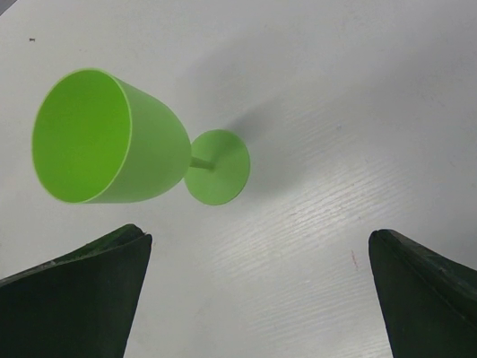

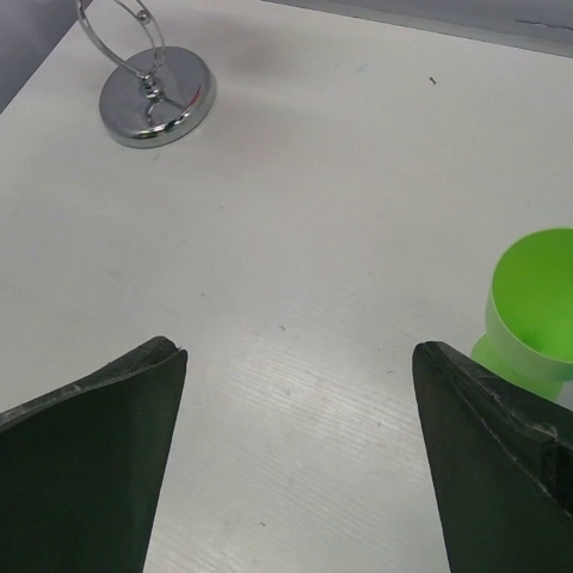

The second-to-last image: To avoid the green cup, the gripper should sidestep right.
